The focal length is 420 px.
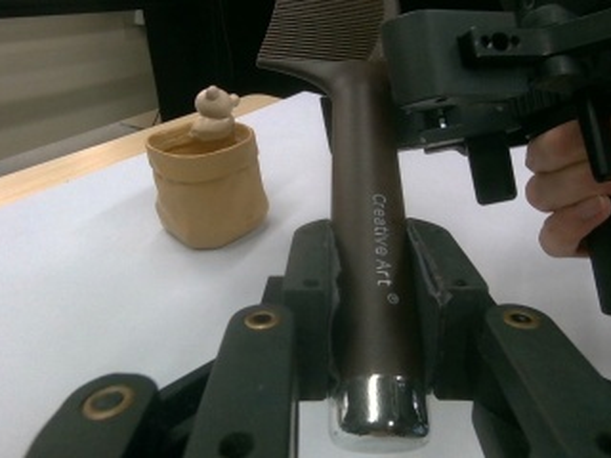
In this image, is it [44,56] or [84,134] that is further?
[84,134]

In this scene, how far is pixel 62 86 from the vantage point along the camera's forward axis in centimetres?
138.2

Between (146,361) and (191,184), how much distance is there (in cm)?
11.6

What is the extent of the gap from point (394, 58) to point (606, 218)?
108mm

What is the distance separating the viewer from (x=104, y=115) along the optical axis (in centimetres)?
152.3

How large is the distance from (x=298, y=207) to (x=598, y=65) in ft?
0.895

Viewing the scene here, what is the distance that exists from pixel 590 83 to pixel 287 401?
13.2cm

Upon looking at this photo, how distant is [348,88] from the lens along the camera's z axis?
0.112m

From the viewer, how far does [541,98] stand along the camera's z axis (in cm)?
15.1

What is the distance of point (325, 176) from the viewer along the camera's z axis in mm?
422

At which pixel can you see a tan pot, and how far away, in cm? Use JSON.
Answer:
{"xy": [209, 186], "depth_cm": 28.7}

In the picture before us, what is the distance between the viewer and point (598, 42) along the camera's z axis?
0.109 m

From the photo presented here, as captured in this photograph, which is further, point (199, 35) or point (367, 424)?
point (199, 35)

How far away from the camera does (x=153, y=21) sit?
1.313m

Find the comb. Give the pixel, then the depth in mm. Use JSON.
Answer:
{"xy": [363, 191], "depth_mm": 87}

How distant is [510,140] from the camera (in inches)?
7.21

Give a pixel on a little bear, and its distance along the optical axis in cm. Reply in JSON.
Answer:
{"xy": [214, 107], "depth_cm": 31.0}

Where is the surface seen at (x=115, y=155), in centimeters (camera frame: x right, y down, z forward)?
(-22.1, -8.6, 49.6)

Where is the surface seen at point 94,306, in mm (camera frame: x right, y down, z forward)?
(-131, 48, 264)

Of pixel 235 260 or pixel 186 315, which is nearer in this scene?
pixel 186 315
